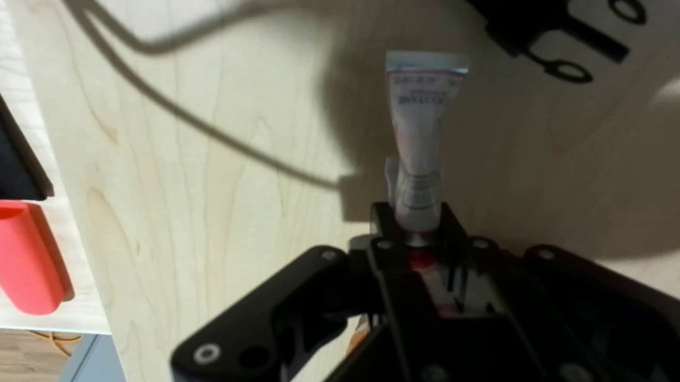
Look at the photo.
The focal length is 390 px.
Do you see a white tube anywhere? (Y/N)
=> Y
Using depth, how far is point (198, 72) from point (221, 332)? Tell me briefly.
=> Estimated: 106 millimetres.
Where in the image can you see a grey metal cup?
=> This photo doesn't show any grey metal cup.
